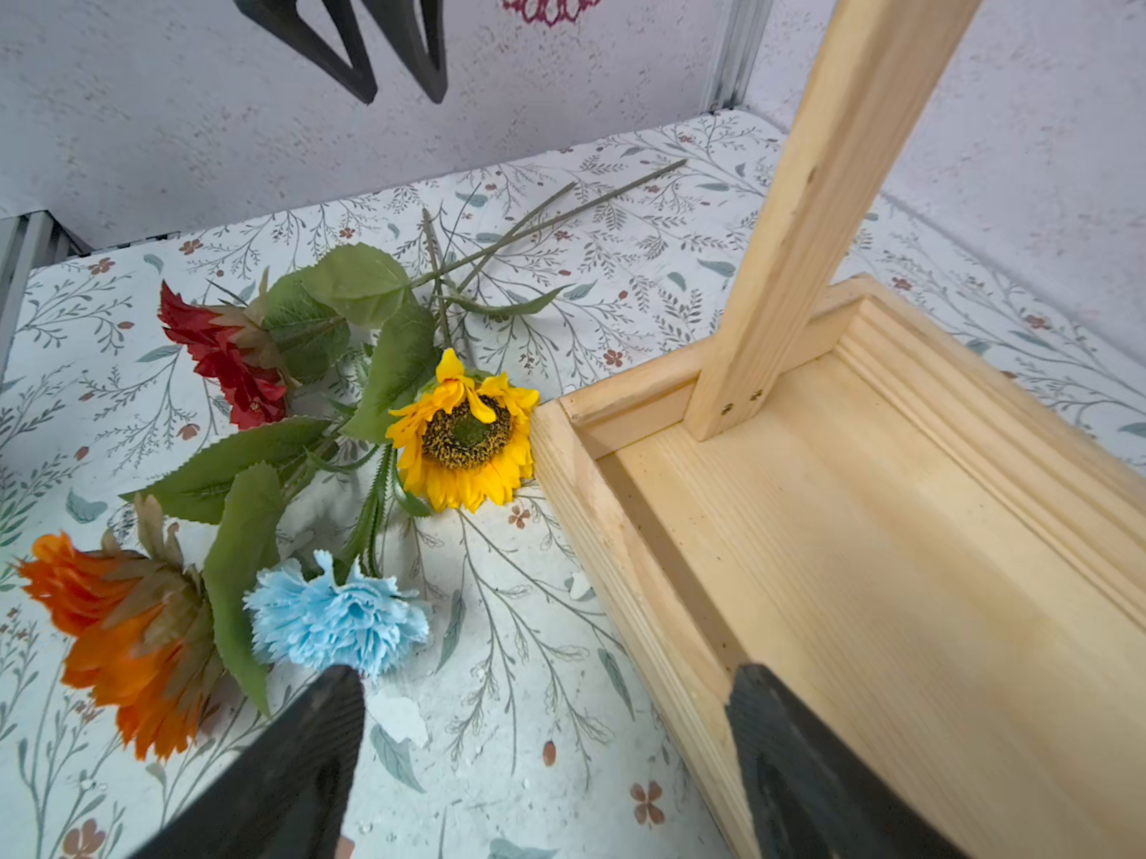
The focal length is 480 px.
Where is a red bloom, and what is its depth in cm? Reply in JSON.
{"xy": [253, 386], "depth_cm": 24.9}
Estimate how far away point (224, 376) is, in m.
0.247
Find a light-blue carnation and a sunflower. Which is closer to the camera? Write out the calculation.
Light-blue carnation: pixel (319, 624), depth ≈ 18.3 cm
Sunflower: pixel (458, 434), depth ≈ 25.4 cm
Depths: 18.3 < 25.4
Closer to the camera: light-blue carnation
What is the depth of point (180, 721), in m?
0.179
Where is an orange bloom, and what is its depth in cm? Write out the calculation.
Pixel: (124, 600)
Edges: (97, 551), (181, 750)
Size in pixels = √((181 − 97)² + (750 − 551)²) = 216 px
Physical size ≈ 7.7 cm
Depth = focal length × physical size / size in pixels = 480 × 7.7 / 216 = 17.1 cm
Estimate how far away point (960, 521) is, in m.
0.260
